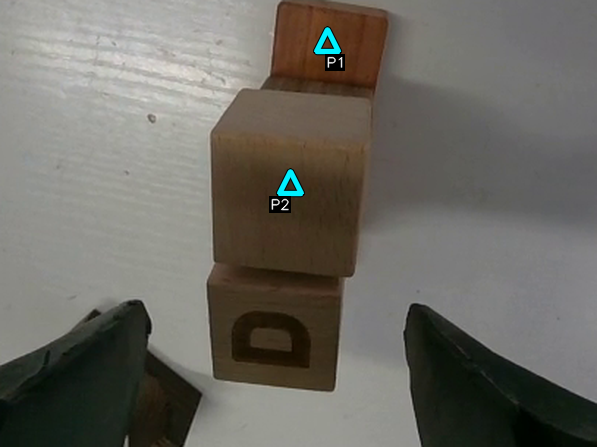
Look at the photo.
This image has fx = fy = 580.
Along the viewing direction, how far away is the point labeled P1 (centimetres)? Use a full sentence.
The camera is separated from the point labeled P1 by 15.5 centimetres.

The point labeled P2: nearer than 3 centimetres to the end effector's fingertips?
no

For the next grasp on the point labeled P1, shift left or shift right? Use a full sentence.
Horizontally, the point labeled P1 is offset from the gripper to the right.

